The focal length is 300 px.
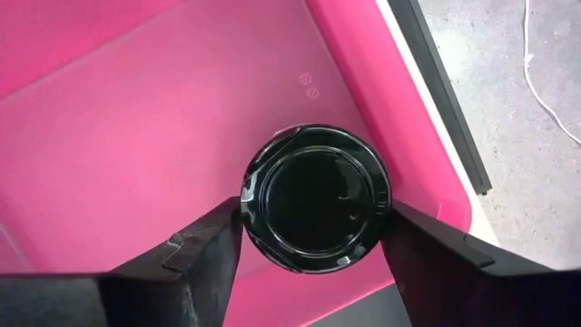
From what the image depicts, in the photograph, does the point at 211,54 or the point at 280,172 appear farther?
the point at 211,54

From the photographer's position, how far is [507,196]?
0.998 meters

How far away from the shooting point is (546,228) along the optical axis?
3.349 feet

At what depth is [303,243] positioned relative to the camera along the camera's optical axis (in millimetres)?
90

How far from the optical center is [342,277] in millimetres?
144

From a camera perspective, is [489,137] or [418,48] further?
[489,137]

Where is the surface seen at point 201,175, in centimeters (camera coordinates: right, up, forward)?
(-5.7, -1.0, 19.2)

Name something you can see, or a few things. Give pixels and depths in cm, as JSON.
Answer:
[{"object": "dark cap", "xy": [315, 198], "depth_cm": 8.9}]

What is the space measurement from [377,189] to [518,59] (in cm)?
116.2

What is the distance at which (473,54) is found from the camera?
3.067 ft

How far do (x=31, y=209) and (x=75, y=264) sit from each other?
1.81 inches

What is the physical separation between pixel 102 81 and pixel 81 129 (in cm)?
3.4

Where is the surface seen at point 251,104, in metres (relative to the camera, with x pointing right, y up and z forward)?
(-0.024, 0.036, 0.187)

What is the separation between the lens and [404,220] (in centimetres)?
8.5

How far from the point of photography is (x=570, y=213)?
1.015 metres

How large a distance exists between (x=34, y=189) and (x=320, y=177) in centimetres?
20.1

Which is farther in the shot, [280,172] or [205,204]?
[205,204]

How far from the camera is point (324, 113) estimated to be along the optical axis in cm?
18.9
